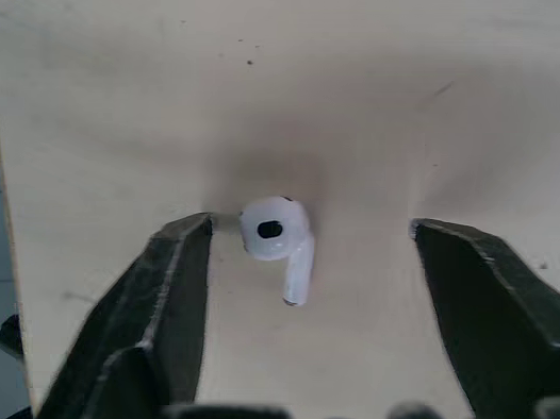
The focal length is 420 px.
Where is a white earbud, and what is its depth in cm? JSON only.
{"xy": [275, 223], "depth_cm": 9.8}
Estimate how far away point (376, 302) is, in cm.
10.9
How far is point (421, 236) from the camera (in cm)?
10.2
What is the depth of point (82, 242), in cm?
10.6
